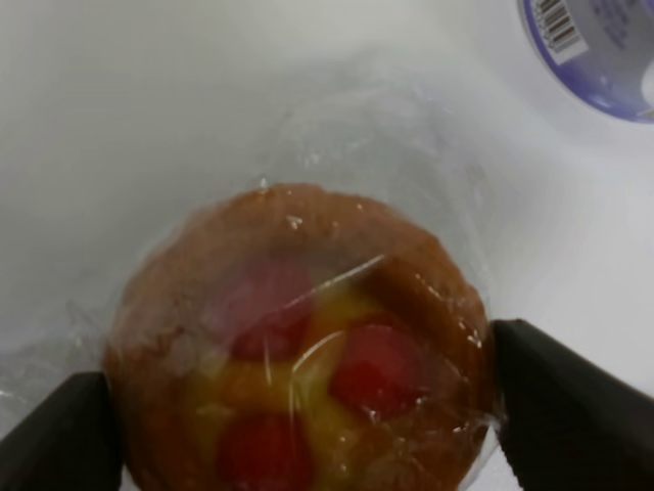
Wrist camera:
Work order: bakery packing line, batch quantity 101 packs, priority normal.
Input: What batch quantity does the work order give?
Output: The work order gives a batch quantity of 101 packs.
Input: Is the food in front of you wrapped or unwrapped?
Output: Wrapped in clear plastic
Input: Report the depth value at point (x=134, y=253).
Output: around 144 millimeters
Input: Find the distance between the point seen at (x=598, y=46) and the camera.
Output: around 132 millimeters
Input: What's the camera depth reading for point (x=611, y=314)?
Output: around 155 millimeters
Input: What's the length of the vector from the point seen at (x=598, y=46) to point (x=149, y=17)?
Output: around 100 millimeters
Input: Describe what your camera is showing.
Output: A round, browned bread-like item with red and yellow toppings, in clear plastic, sits between two dark gripper fingers over a white surface, with part of a purple, barcoded object at the top right.
